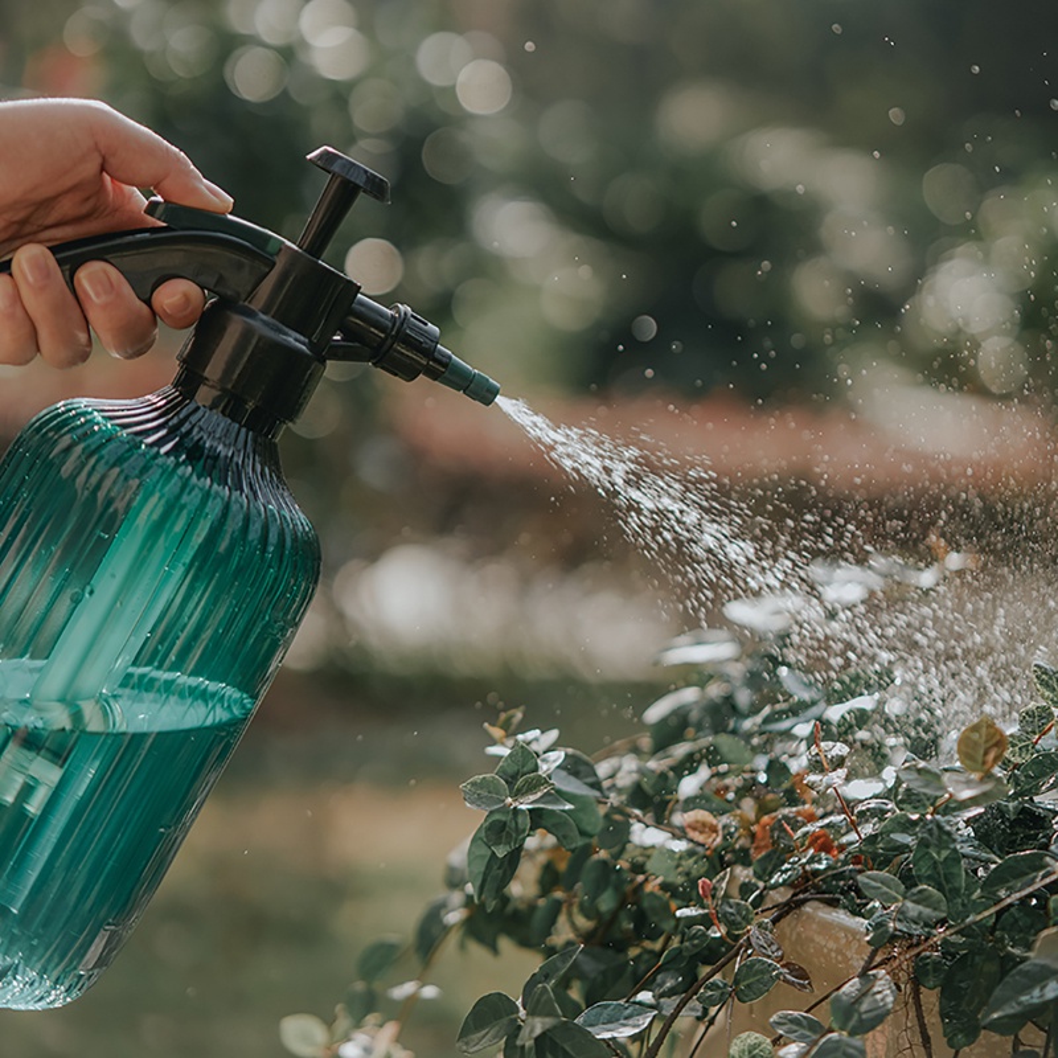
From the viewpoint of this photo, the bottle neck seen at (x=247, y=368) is 73 cm away.
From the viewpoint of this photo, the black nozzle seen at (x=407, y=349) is 76 cm away.
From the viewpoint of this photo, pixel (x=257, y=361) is 73 cm away.
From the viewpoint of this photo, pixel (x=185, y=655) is 74 cm away.
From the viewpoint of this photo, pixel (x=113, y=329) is 76 cm away.
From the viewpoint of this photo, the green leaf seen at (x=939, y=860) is 64 cm away.
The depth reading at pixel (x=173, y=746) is 74 cm.
